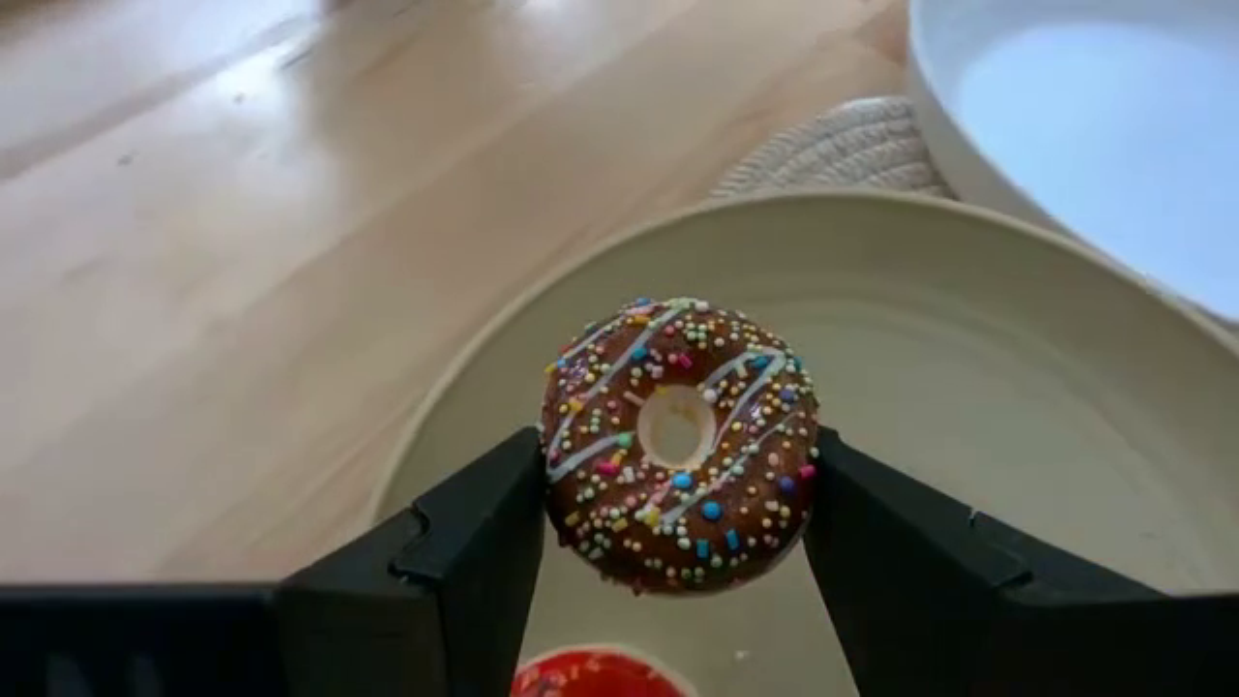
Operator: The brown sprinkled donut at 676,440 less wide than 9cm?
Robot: Yes
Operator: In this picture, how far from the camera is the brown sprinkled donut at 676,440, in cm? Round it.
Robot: Close to 10cm.
